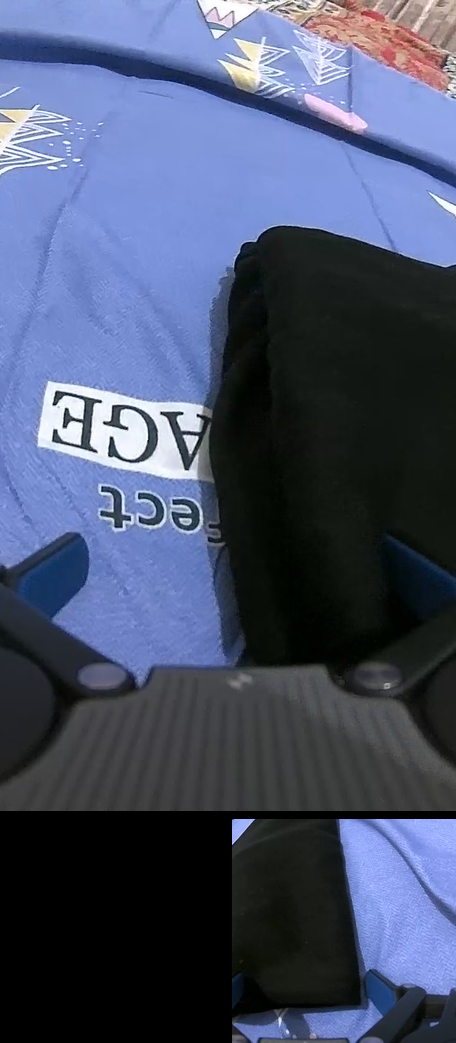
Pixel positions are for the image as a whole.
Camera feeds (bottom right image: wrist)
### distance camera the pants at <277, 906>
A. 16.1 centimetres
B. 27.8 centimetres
A

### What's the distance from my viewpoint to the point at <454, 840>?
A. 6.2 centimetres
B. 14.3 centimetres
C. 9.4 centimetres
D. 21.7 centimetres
B

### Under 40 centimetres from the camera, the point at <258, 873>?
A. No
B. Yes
B

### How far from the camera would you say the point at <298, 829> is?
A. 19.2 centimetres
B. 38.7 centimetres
A

